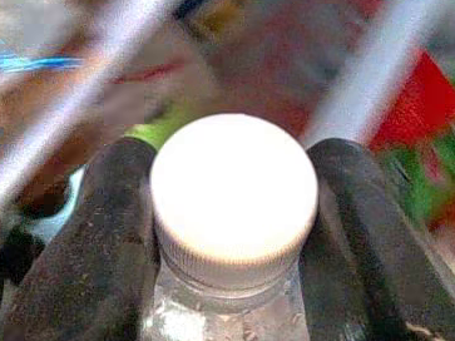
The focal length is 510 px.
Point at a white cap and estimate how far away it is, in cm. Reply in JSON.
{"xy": [232, 178], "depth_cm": 8.2}
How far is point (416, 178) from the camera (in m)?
0.411
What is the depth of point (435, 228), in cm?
42.5
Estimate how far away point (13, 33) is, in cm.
17.5
